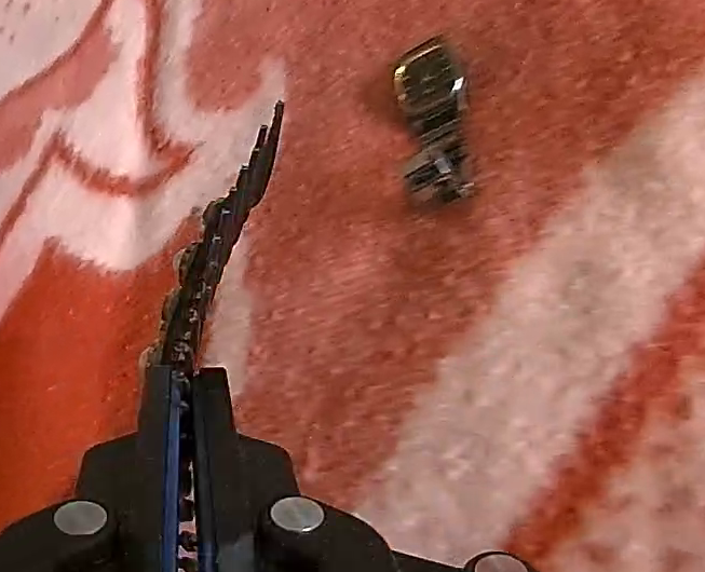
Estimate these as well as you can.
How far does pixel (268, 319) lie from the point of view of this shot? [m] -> 0.235 metres
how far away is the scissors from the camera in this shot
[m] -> not in this picture
